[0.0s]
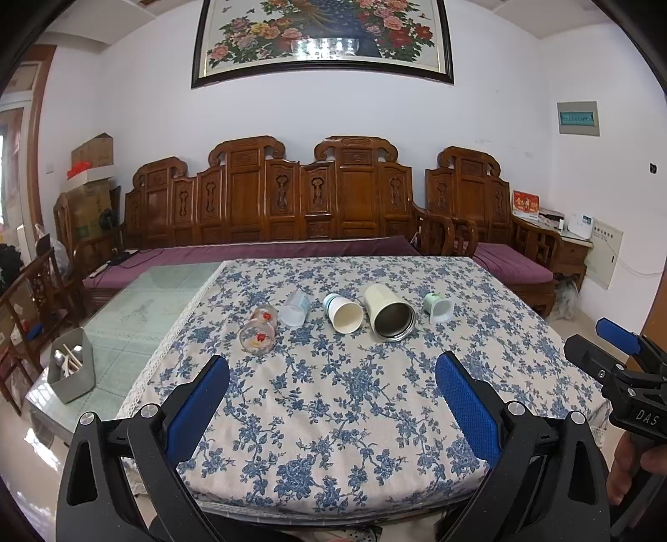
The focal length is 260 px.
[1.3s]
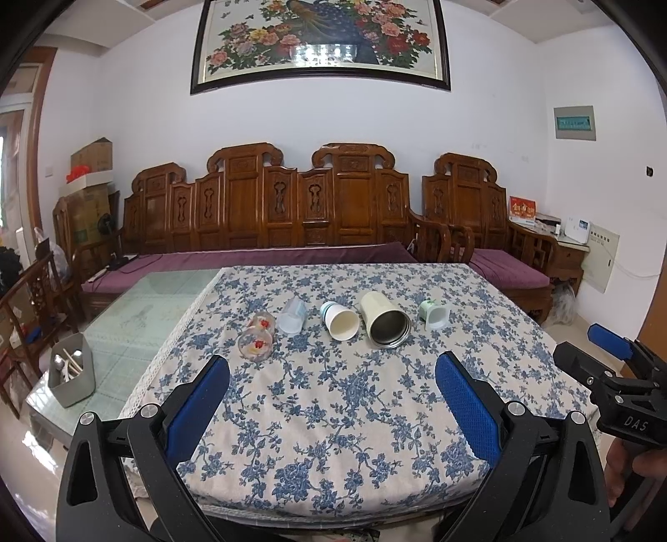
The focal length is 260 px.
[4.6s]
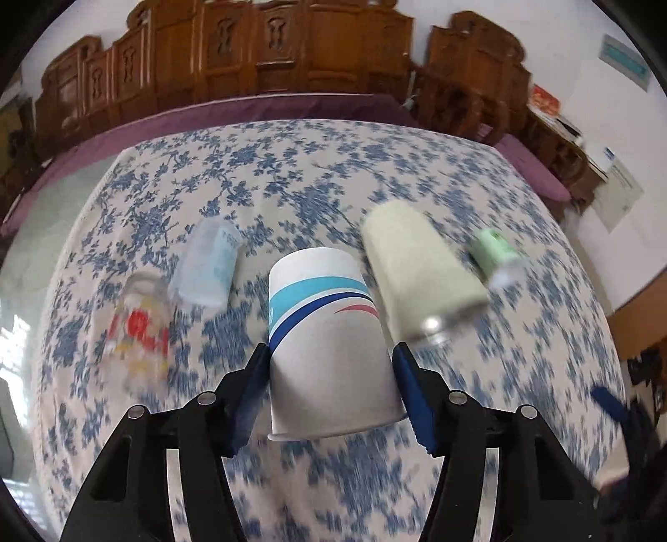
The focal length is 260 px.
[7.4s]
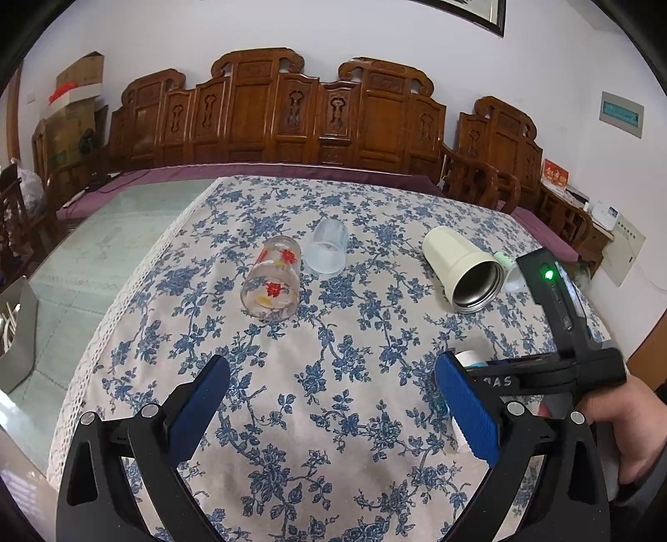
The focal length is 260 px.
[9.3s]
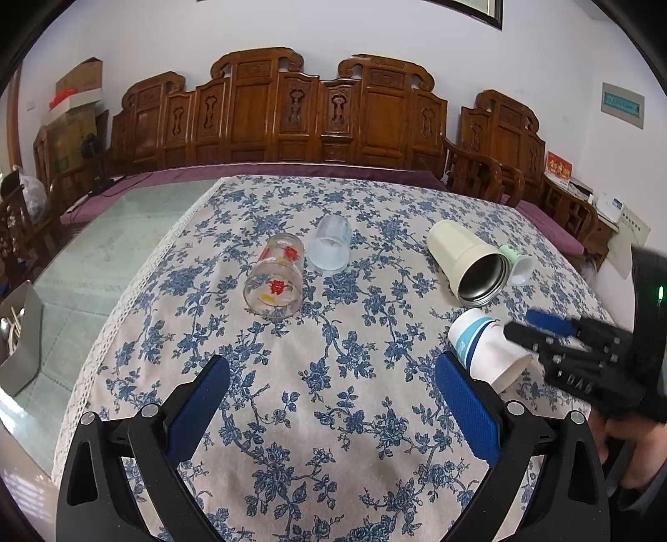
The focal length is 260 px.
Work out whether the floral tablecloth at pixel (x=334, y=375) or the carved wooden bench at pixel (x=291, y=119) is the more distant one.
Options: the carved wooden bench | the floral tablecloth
the carved wooden bench
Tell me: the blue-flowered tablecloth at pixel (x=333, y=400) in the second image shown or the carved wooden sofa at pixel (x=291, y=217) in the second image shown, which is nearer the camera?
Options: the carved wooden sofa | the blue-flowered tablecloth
the blue-flowered tablecloth
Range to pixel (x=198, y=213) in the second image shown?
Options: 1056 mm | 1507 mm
1507 mm
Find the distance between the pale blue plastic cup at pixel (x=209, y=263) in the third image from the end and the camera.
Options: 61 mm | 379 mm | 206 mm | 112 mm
206 mm
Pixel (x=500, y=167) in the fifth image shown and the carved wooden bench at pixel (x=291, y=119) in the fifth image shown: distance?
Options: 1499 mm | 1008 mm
1008 mm
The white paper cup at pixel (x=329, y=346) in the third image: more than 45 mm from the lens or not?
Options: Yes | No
Yes
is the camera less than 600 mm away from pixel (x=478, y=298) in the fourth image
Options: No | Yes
Yes
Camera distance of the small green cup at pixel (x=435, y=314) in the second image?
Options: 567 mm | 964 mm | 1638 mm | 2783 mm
567 mm
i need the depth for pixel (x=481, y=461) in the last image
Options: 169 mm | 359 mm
169 mm
